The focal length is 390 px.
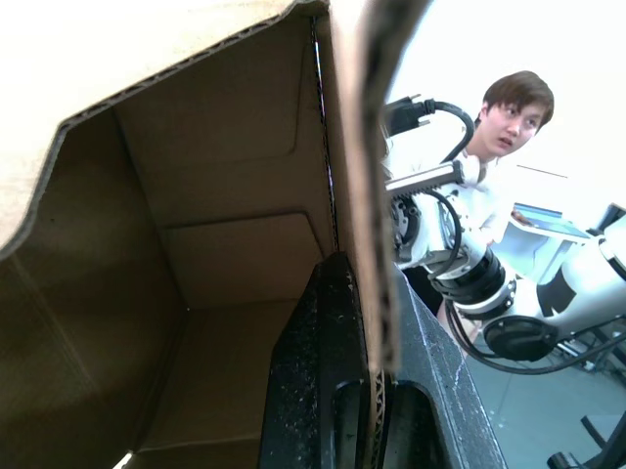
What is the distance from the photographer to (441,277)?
1.202 ft

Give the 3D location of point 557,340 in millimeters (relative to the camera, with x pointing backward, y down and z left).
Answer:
(-371, 104, -237)

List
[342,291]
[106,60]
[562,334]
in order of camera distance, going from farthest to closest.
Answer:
[562,334] → [342,291] → [106,60]

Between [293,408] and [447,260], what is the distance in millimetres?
311

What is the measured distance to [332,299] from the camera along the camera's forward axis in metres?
0.074

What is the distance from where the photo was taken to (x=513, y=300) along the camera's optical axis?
38.0cm

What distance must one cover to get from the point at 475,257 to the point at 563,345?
154 millimetres

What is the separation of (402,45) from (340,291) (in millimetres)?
46

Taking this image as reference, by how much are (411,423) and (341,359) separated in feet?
0.048

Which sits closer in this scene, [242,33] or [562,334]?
[242,33]

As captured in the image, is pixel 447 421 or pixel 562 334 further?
pixel 562 334

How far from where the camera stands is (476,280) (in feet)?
1.197

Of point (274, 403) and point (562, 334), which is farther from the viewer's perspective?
point (562, 334)

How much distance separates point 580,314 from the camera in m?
0.345

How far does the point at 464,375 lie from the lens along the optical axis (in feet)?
0.212

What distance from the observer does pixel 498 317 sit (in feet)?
1.260

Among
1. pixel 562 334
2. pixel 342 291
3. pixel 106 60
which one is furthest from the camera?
pixel 562 334

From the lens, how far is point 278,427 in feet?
0.187

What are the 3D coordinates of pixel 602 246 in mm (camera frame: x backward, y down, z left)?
(-329, 11, -249)

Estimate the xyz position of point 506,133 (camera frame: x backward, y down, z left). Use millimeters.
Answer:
(-960, -252, -483)

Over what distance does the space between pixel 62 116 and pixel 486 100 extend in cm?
107.3

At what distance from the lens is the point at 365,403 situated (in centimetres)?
6.4

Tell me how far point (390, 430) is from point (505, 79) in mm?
1087
